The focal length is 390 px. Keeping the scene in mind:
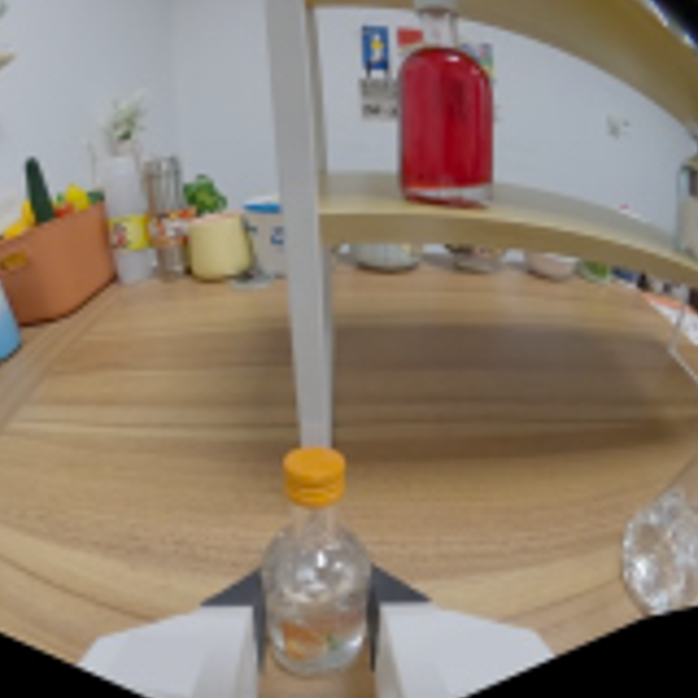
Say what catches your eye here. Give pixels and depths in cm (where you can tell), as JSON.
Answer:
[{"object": "empty-looking glass", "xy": [674, 547]}, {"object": "wooden worktop", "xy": [473, 420], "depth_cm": 27.0}, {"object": "red jar", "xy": [447, 119], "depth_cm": 11.6}, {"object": "small clear bottle", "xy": [316, 591]}]

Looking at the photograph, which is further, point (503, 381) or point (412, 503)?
point (503, 381)

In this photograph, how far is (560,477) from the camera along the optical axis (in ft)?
0.72

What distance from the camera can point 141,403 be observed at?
283 millimetres

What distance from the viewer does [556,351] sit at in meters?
0.36

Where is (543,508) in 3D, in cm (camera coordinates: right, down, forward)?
(12.3, 9.3, 19.8)

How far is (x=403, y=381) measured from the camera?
314 millimetres

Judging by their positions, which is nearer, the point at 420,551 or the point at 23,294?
the point at 420,551

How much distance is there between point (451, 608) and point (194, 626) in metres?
0.13

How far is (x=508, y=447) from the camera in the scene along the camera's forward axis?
0.807 feet

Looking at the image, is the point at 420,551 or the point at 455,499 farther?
the point at 455,499

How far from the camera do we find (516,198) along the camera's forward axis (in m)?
0.19

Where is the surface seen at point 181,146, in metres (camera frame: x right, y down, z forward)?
(-0.822, -1.079, 1.628)

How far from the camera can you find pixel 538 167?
5.682 feet

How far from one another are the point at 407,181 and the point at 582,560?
21.5 centimetres

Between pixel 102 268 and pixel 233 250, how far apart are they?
9.35 inches

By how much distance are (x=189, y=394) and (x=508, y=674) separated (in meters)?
0.30

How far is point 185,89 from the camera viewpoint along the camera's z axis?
1466 mm
